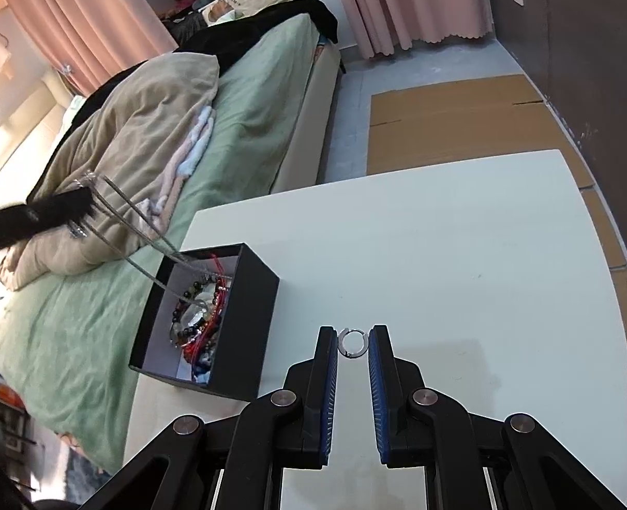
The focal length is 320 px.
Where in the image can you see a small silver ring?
(352,343)

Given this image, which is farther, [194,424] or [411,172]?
[411,172]

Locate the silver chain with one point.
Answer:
(139, 226)

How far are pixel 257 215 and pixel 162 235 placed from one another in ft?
0.565

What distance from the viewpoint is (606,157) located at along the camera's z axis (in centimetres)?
52.2

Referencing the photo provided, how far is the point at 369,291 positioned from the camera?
247 millimetres

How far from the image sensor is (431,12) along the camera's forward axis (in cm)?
111.6

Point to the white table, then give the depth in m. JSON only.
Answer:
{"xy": [449, 262], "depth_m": 0.228}

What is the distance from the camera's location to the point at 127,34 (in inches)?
53.16

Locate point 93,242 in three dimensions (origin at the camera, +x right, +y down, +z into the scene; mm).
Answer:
(-351, -19, 420)

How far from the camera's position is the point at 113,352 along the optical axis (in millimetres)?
337

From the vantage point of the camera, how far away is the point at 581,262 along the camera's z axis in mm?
173

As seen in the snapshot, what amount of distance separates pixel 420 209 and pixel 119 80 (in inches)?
35.06

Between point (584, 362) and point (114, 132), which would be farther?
point (114, 132)

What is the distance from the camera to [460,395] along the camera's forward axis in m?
0.174

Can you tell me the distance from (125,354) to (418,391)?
1.261 feet

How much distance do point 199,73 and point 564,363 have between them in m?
0.840

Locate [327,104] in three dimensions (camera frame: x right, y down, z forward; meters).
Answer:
(0.039, -0.548, 1.073)

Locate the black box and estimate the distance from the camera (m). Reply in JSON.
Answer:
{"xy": [242, 314], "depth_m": 0.237}

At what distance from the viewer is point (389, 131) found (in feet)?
3.475

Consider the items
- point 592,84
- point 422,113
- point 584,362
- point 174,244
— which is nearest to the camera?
point 584,362
